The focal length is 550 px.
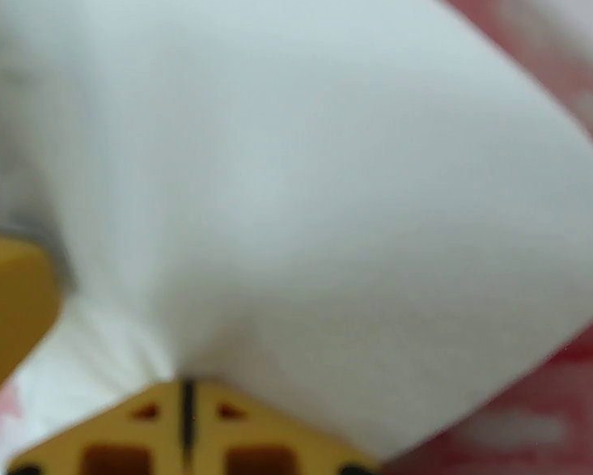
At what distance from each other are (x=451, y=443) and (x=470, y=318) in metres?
0.026

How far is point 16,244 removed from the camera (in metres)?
0.076

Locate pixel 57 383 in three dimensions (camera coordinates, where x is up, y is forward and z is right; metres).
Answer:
(-0.035, 0.111, -0.052)

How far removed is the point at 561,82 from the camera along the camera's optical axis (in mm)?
60

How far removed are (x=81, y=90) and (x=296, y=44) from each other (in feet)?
0.128

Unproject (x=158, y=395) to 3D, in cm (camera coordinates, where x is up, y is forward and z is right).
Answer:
(-2.7, 8.5, -2.2)

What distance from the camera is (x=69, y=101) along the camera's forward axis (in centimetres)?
8.3

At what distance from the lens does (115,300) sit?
91 millimetres

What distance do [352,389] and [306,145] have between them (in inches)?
1.38

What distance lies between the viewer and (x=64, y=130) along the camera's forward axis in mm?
85

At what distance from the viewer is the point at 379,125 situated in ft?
0.208

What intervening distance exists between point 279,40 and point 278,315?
0.123 feet

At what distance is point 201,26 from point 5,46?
0.154 ft

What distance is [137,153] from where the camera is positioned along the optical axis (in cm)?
7.9

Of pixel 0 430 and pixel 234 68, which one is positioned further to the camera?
pixel 0 430

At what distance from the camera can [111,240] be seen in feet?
0.285

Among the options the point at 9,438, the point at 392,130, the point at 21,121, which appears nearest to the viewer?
the point at 392,130

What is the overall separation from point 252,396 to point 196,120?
0.149 feet

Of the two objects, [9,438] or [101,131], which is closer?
[101,131]

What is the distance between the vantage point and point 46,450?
0.065 meters

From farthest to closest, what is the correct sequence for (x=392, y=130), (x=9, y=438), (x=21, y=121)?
(x=9, y=438)
(x=21, y=121)
(x=392, y=130)

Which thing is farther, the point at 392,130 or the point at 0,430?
the point at 0,430

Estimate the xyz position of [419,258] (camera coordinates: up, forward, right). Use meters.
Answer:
(-0.003, 0.066, 0.015)
